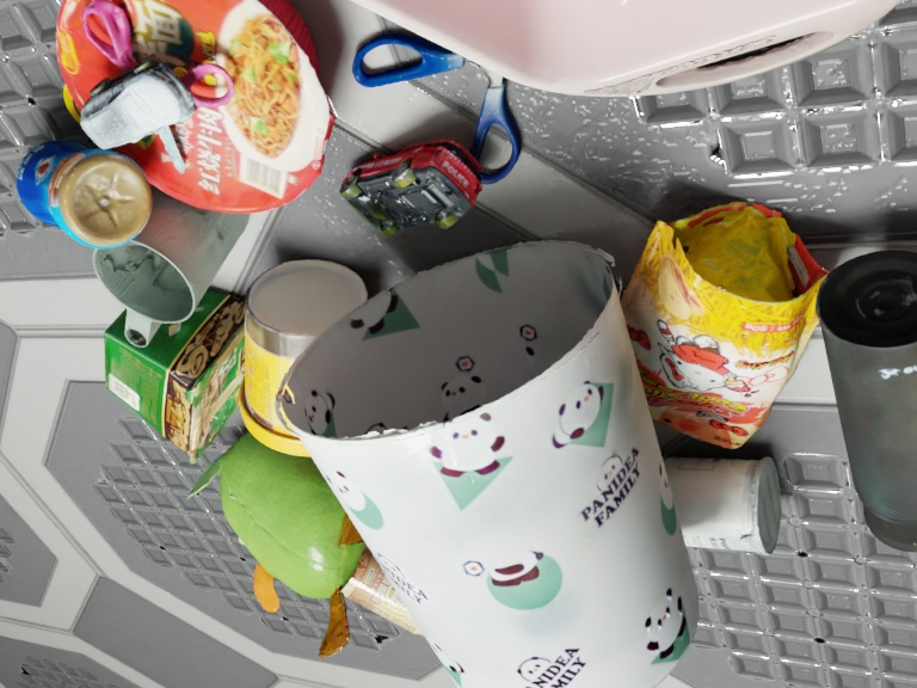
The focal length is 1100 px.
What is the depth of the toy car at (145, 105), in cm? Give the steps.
Edges: (83, 131), (183, 84)
True span ≈ 6.8 cm
Span in pixels = √((183 - 83)² + (131 - 84)²) = 110 px
Depth = focal length × true span / span in pixels = 1100 × 6.8 / 110 = 68.0 cm
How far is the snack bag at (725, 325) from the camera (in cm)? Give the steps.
Edges: (729, 203), (729, 449)
True span ≈ 16.2 cm
Span in pixels = 449 - 203 = 246 px
Depth = focal length × true span / span in pixels = 1100 × 16.2 / 246 = 72.4 cm
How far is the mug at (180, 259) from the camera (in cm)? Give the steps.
Edges: (247, 215), (125, 337)
True span ≈ 13.2 cm
Span in pixels = √((247 - 125)² + (337 - 215)²) = 173 px
Depth = focal length × true span / span in pixels = 1100 × 13.2 / 173 = 83.9 cm
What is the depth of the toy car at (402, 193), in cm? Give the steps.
Edges: (341, 195), (480, 177)
True span ≈ 9.2 cm
Span in pixels = √((480 - 341)² + (195 - 177)²) = 140 px
Depth = focal length × true span / span in pixels = 1100 × 9.2 / 140 = 72.3 cm
